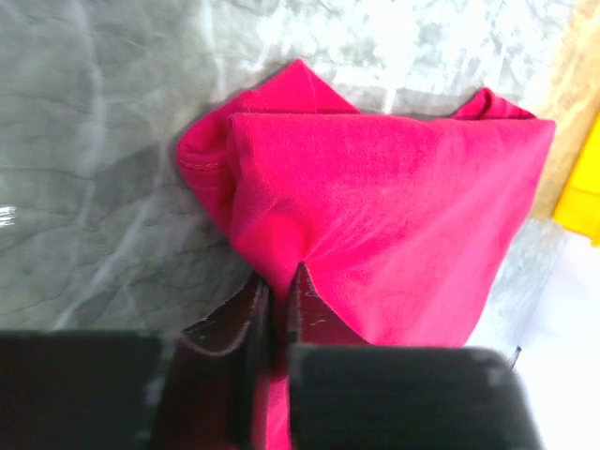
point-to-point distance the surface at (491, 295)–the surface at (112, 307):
43.0 cm
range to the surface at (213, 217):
12.2 cm
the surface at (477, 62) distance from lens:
20.6 cm
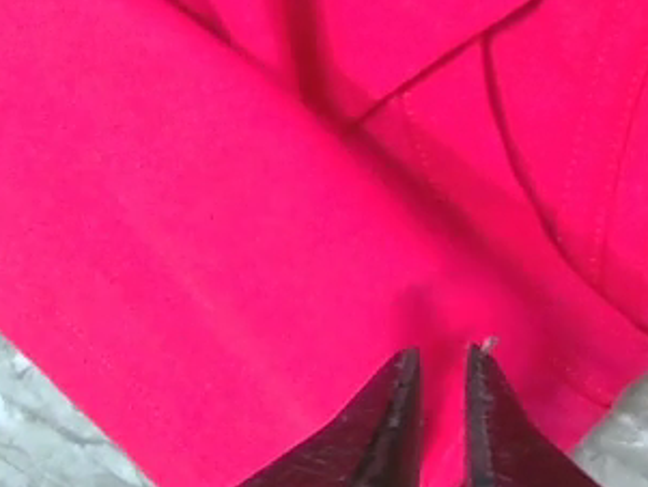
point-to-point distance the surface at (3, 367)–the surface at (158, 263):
7.5 cm
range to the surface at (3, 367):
27.1 cm
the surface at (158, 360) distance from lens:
23.8 cm
